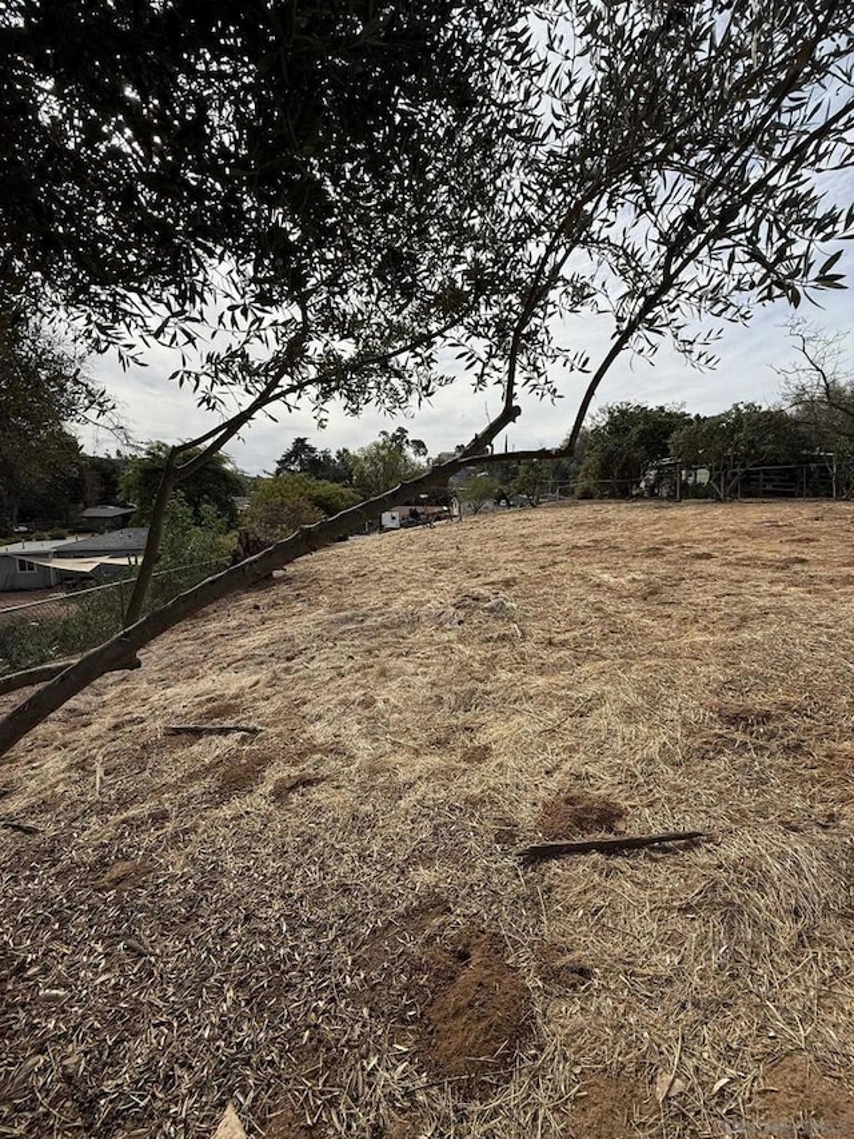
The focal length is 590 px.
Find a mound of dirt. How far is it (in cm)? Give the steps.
Position in the image: (475, 1011)
Opposite edges: (465, 1075), (487, 935)
Apparent size = sqrt((487 - 465)^2 + (1075 - 935)^2) = 142 px
True size: about 36.6 cm
Distance from the camera = focal length * true size / apparent size = 590 * 36.6 / 142 = 152.1 cm
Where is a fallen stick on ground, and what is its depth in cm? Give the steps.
Position in the image: (606, 844)
Opposite edges: (519, 855), (706, 833)
Apparent size = sqrt((706 - 519)^2 + (855 - 833)^2) = 188 px
True size: about 57.6 cm
Distance from the camera = focal length * true size / apparent size = 590 * 57.6 / 188 = 180.8 cm
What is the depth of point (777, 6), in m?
1.39
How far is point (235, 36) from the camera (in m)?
1.36
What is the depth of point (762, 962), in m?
1.56
